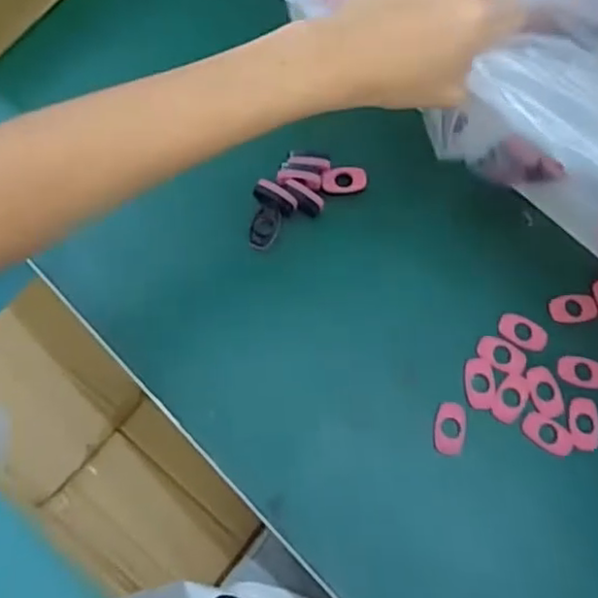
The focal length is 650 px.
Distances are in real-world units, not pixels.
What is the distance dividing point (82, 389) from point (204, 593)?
35.0 cm

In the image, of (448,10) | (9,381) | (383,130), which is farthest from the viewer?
(9,381)

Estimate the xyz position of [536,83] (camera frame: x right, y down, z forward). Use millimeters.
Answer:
(115, -106, 304)

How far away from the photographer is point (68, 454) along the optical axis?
0.782 m

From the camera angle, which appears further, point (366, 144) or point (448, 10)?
point (366, 144)

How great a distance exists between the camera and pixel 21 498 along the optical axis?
29.79 inches

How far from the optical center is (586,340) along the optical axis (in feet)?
1.467

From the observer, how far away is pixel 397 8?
0.300m

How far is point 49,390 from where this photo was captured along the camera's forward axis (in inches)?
31.13

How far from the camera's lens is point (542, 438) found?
428 millimetres

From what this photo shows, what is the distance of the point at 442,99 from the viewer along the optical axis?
321mm

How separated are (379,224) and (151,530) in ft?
1.626

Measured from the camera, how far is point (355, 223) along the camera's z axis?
0.474 meters

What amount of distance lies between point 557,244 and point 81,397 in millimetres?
583

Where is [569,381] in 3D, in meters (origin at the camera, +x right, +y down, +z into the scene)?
(0.182, 0.052, 0.438)

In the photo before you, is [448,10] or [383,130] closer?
[448,10]

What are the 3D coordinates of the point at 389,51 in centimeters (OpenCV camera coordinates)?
(4.5, -12.3, 30.8)

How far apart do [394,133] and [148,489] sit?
21.09 inches

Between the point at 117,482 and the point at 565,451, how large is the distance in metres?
0.541

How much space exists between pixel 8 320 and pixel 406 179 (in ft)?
1.797

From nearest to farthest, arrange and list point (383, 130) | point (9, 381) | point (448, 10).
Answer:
point (448, 10), point (383, 130), point (9, 381)

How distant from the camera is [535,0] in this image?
1.311 ft
